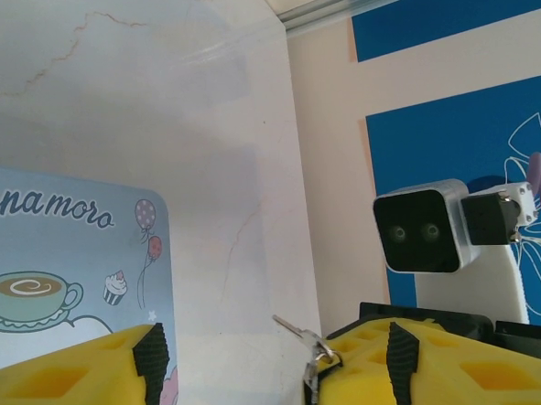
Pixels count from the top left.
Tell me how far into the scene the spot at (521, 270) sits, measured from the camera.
58.8 centimetres.
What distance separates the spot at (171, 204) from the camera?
33.8 centimetres.
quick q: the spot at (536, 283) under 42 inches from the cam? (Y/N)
Y.
